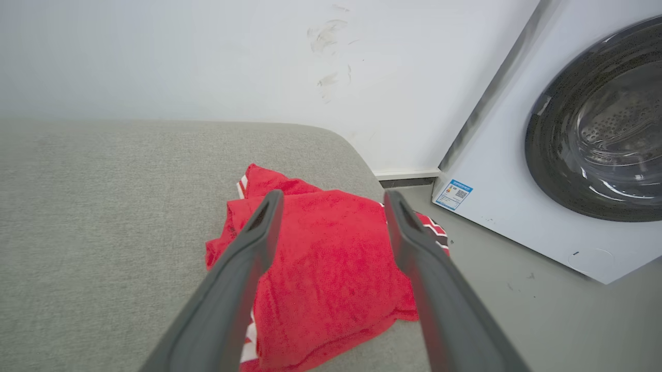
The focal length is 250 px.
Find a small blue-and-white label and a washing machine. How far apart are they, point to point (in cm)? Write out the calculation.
Small blue-and-white label: pixel (454, 194), depth ≈ 82.4 cm
Washing machine: pixel (517, 228), depth ≈ 78.1 cm
Offset in the image plane ≈ 21.5 cm
Depth offset = 82.4 - 78.1 = 4.3 cm
Total distance = sqrt(offset in the image plane^2 + depth offset^2) = sqrt(21.5^2 + 4.3^2) = 21.9 cm
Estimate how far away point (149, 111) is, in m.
0.51
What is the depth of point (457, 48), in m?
0.63
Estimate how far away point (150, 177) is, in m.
0.26
